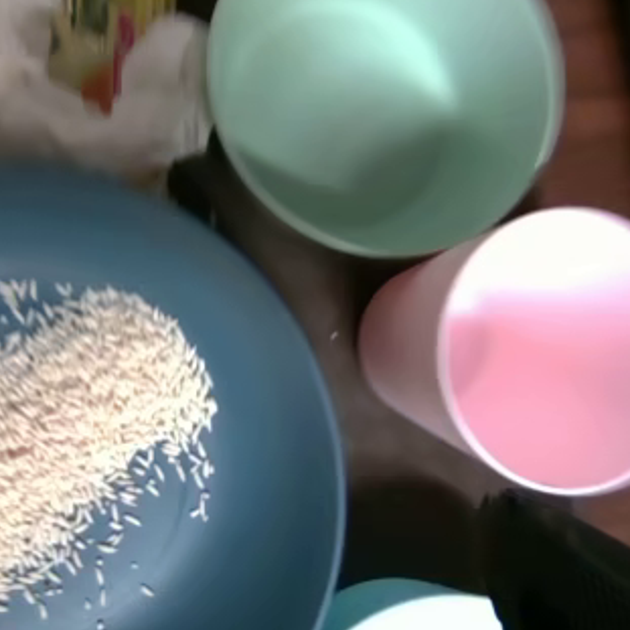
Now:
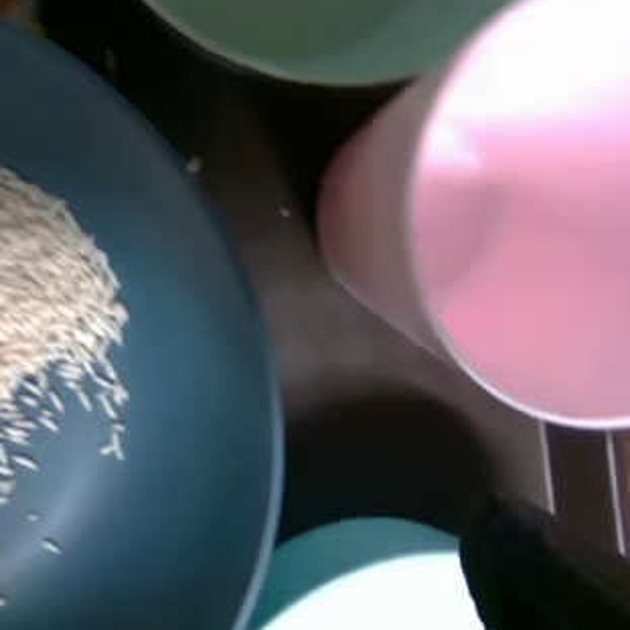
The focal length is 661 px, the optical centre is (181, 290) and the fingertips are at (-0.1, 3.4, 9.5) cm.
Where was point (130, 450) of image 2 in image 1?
[214, 514]
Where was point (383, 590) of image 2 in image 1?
[414, 622]
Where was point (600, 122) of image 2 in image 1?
[563, 292]
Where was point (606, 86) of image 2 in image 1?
[567, 270]
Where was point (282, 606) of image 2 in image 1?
out of view
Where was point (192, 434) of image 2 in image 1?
[268, 500]
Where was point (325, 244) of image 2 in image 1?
[365, 360]
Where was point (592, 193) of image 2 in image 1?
[558, 338]
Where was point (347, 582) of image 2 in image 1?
[385, 616]
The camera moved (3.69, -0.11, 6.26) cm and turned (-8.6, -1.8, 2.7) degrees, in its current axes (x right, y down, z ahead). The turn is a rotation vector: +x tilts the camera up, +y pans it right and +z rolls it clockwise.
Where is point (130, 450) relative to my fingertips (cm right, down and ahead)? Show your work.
In image 1: (214, 514)
Lens distortion: small
With the camera's turn undone = (214, 514) rotated by (8.6, 1.8, -2.7) degrees = (241, 406)
Shift in x = 241 − 130 = 111 px
Pixels from centre = 241 − 181 = 60 px
Depth = (focal length × move right − pixels from centre × move ahead) / shift = (661 × 3.69 − 60 × 6.26) / 111 = (2439.09 − 375.6) / 111 = 2063.49 / 111 = 18.6 cm
Right of the camera = (x − centre x) × depth / focal length = (130 − 181) × 18.6 / 661 = -1.4 cm
Down from the camera = (y − centre y) × depth / focal length = (450 − 290) × 18.6 / 661 = 4.5 cm
Offset = (right, down, depth) − fingertips = (-1.4, 4.5, 18.6) − (-0.1, 3.4, 9.5) = (-1.3, 1.1, 9.1) cm
Between the fingers? no
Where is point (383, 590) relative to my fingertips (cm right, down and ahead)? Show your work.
In image 1: (414, 622)
Lens distortion: small
With the camera's turn undone = (414, 622) rotated by (8.6, 1.8, -2.7) degrees = (435, 498)
Shift in y = 498 − 590 = -92 px
Pixels from centre = 498 − 290 = 208 px
Depth = (focal length × move down − pixels from centre × move ahead) / shift = (661 × (-0.11) − 208 × 6.26) / (-92) = (-72.71 − 1302.08) / (-92) = -1374.79 / (-92) = 14.9 cm
Right of the camera = (x − centre x) × depth / focal length = (383 − 181) × 14.9 / 661 = 4.6 cm
Down from the camera = (y − centre y) × depth / focal length = (590 − 290) × 14.9 / 661 = 6.8 cm
Offset = (right, down, depth) − fingertips = (4.6, 6.8, 14.9) − (-0.1, 3.4, 9.5) = (4.7, 3.4, 5.4) cm
Between the fingers? no
